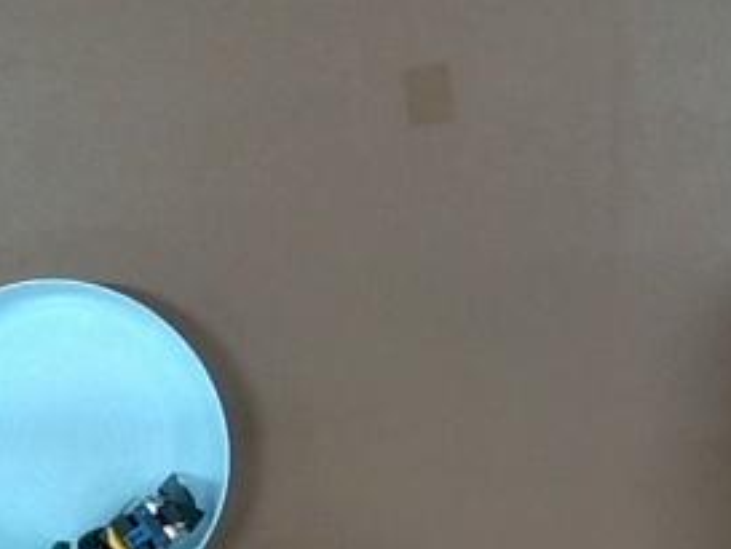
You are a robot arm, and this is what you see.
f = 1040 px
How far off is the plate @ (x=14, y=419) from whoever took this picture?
About 0.569 metres from the camera.
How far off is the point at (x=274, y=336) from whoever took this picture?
About 0.557 metres from the camera.
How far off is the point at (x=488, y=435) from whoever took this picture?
About 0.546 metres from the camera.
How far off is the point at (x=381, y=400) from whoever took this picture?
About 0.552 metres from the camera.
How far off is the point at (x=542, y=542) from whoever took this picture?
About 0.545 metres from the camera.
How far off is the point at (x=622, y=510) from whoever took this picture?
About 0.540 metres from the camera.
